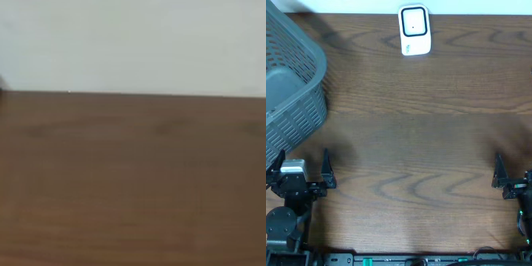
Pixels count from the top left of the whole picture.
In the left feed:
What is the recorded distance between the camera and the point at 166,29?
1.885 feet

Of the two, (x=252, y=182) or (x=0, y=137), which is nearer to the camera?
(x=252, y=182)

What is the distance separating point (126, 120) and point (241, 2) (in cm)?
17.3

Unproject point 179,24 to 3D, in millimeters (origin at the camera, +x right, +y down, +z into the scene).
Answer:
(50, -116, 571)

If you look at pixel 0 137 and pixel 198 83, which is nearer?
pixel 0 137

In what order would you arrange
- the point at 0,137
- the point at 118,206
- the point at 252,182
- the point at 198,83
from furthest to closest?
1. the point at 198,83
2. the point at 0,137
3. the point at 252,182
4. the point at 118,206

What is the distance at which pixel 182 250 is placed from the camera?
370mm

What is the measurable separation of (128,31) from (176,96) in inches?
3.75

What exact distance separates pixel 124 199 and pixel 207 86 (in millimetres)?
231

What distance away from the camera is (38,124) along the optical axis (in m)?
0.54

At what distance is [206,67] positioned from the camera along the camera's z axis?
0.59 metres

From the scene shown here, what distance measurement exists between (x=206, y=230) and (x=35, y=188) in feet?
0.48

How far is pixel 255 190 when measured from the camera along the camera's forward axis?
1.444 feet

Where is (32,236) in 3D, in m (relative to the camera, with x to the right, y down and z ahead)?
(-0.075, 0.077, 0.380)

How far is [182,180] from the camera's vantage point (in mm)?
453

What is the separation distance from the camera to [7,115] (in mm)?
562

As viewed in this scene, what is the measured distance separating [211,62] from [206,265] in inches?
11.51

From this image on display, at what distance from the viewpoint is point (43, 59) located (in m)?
0.60

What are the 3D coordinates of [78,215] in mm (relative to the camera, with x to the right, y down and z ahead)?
(-43, 66, 405)

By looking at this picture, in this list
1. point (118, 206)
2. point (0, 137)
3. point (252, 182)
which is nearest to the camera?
point (118, 206)

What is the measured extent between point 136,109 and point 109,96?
47 mm

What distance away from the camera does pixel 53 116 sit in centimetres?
56.0
